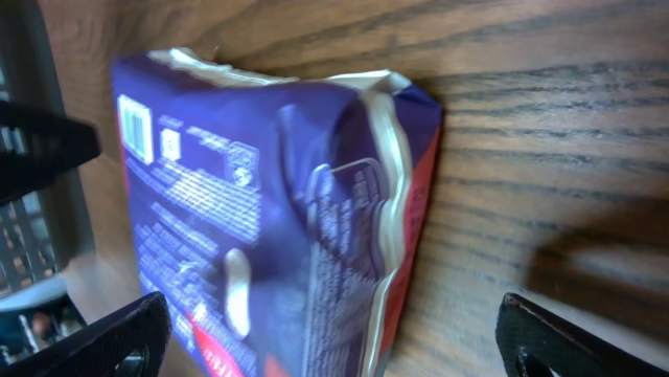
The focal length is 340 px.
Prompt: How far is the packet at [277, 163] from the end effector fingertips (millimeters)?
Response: 44 mm.

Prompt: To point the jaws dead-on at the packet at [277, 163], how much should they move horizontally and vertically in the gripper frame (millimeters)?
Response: Left 13 mm, then up 42 mm.

